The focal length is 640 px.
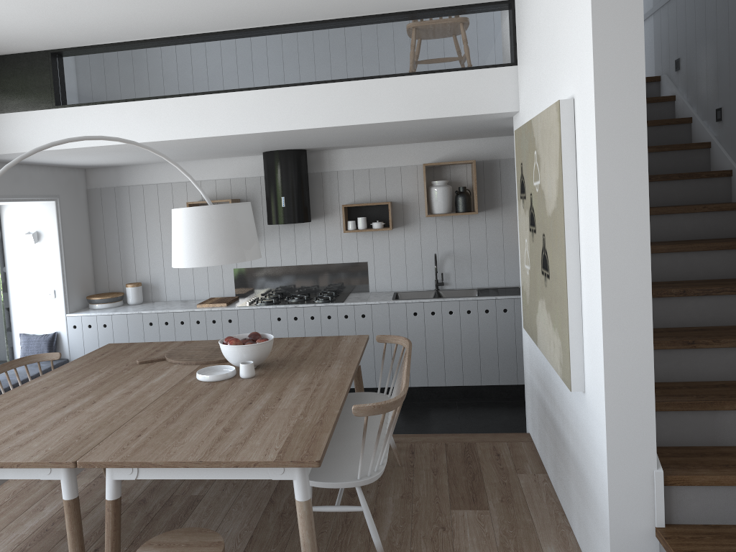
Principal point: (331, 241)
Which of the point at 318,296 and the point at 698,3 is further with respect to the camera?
the point at 318,296

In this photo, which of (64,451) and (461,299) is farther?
(461,299)

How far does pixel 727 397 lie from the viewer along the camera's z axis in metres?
2.61

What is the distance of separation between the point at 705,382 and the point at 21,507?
3.70m

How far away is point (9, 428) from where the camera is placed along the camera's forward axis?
9.26ft

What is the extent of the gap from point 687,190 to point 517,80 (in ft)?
3.99

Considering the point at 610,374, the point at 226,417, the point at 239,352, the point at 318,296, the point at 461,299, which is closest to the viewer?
the point at 610,374

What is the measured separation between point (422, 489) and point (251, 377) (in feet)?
3.87

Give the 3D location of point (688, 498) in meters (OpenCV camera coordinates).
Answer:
(1.34, 0.96, 2.37)

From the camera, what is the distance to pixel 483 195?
595 cm

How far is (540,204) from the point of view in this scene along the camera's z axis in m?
3.13

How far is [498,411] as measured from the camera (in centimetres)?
518

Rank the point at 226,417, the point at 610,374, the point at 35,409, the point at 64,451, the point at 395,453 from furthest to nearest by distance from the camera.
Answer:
1. the point at 395,453
2. the point at 35,409
3. the point at 226,417
4. the point at 64,451
5. the point at 610,374

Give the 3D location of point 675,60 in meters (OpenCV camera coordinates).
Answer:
(2.47, -1.31, 4.57)

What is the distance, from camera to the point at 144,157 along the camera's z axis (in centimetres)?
557

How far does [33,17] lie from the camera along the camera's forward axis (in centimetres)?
371

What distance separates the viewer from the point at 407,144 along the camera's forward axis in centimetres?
602

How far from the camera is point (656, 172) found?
4098 millimetres

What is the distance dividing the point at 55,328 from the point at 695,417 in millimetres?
5387

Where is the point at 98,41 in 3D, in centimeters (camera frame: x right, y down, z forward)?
(-159, -136, 431)

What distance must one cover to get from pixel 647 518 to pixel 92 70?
423 cm

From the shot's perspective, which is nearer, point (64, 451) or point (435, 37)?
point (64, 451)

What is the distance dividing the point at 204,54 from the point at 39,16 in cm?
107
